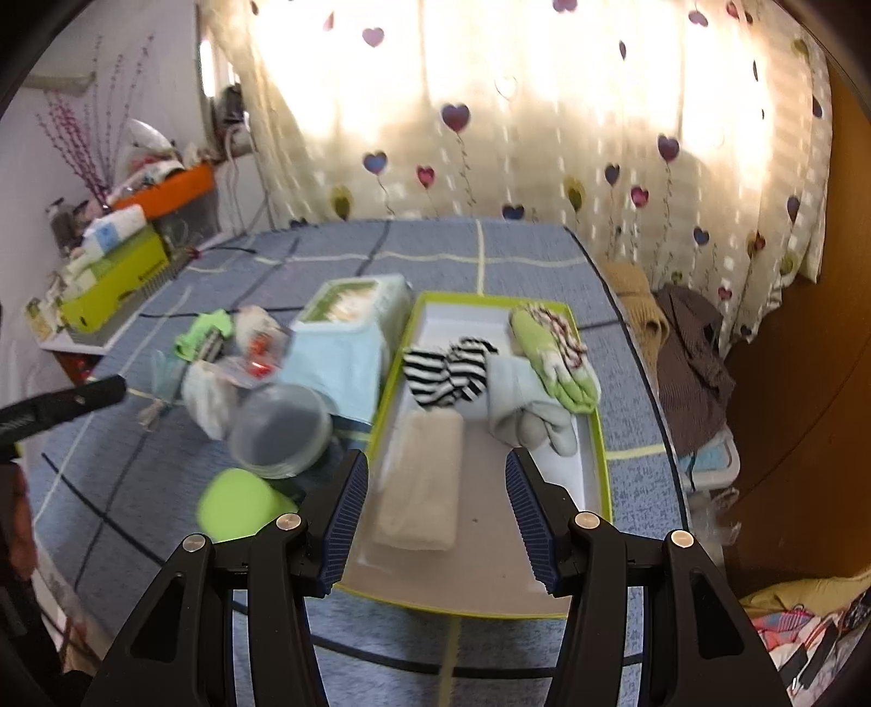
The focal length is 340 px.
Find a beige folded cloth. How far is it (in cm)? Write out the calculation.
Location: (419, 484)
Edge pixels: (380, 474), (460, 482)
Apparent span = sqrt((460 - 380)^2 + (482 - 474)^2) = 80 px
Actual span: about 5.2 cm
Distance = focal length * actual span / apparent span = 340 * 5.2 / 80 = 22.1 cm
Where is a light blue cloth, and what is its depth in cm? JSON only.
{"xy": [337, 365], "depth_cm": 23.8}
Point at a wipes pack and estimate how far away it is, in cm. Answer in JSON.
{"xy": [354, 305], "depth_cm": 26.6}
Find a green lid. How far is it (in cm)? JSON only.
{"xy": [239, 506], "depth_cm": 15.4}
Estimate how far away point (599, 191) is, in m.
0.534
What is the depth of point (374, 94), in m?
0.471
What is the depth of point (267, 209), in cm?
62.6
